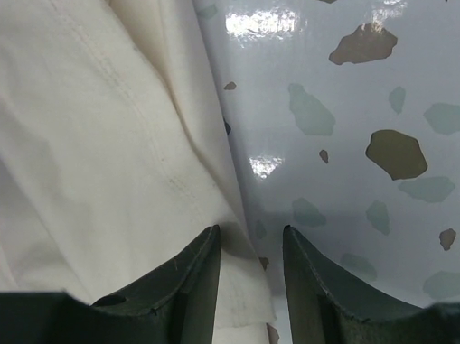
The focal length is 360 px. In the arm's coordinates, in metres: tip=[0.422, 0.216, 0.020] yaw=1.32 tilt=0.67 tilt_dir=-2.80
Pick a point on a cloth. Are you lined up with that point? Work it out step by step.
Cloth: at (105, 171)
Going straight down, the gripper lands at: (251, 234)
Offset right in the image: about -0.069 m
Offset up in the image: about 0.021 m
Image right, in the arm's axes = (cos(yaw), sin(yaw)) = (cos(1.32), sin(1.32)) = (0.248, 0.969)
Image up, in the arm's axes = (-sin(yaw), cos(yaw)) = (-0.969, 0.248)
Move = offset right * image right + offset up * image up = -0.069 * (0.248, 0.969) + 0.021 * (-0.969, 0.248) = (-0.037, -0.062) m
Target = tip + move = (0.422, 0.216) + (-0.037, -0.062) = (0.385, 0.154) m
Length of the move = sqrt((-0.037)^2 + (-0.062)^2) = 0.072 m
Lined up (within 0.02 m)? 0.072 >= 0.02, so no
